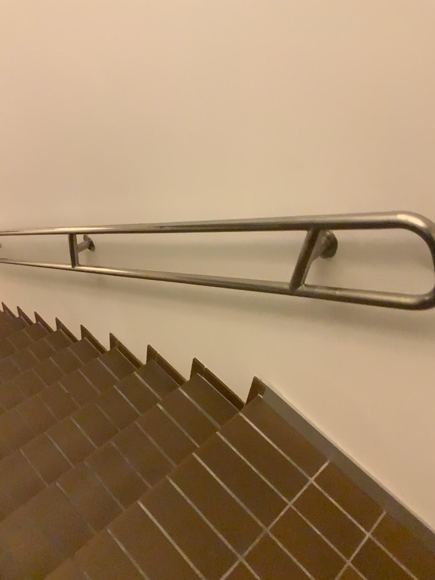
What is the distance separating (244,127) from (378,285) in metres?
0.50

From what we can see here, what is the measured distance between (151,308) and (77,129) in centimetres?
74

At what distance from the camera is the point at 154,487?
4.52 ft

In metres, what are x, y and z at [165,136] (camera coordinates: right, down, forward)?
(-0.15, -0.43, 1.41)

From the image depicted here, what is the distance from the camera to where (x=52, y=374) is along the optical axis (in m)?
2.39

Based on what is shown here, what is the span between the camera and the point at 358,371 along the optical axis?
1255 millimetres

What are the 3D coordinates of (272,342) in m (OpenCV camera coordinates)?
(0.17, 0.18, 1.47)

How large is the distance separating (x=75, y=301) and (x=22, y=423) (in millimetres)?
752

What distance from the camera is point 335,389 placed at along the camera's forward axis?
53.3 inches

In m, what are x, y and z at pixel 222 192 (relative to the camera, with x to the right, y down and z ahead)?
(0.02, -0.26, 1.35)

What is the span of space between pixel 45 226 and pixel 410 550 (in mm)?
2041

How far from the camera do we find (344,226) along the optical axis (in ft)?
3.37

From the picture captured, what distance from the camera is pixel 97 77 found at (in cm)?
152

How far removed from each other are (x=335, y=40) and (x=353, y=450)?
43.0 inches

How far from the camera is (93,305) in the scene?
94.7 inches

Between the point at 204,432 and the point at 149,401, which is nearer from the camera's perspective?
the point at 204,432

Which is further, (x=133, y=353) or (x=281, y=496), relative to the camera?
(x=133, y=353)

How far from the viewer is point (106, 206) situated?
6.08 ft

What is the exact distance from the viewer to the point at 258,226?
126cm

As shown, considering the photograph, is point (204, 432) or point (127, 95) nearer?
point (127, 95)

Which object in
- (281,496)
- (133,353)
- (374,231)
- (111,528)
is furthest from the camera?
(133,353)

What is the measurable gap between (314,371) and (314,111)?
28.6 inches

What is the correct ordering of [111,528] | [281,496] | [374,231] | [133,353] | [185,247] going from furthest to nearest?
1. [133,353]
2. [185,247]
3. [281,496]
4. [111,528]
5. [374,231]
